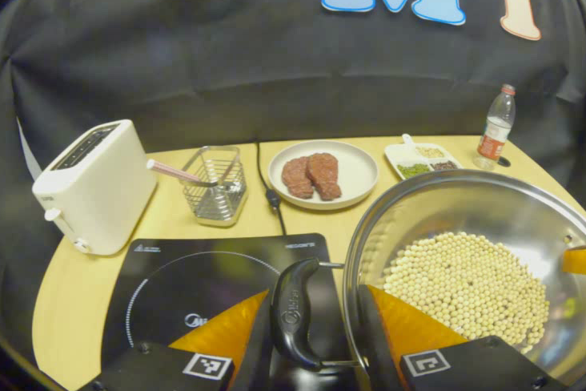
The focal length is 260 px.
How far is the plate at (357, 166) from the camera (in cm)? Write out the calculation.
True size ≈ 19.2 cm
Opposite edges: (269, 175), (377, 175)
Size in pixels = 377 − 269 = 108 px
Distance = focal length × true size ÷ size in pixels = 260 × 19.2 ÷ 108 = 46.2 cm
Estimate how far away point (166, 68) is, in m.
0.42
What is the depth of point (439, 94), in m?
0.53
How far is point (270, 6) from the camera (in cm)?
37.5
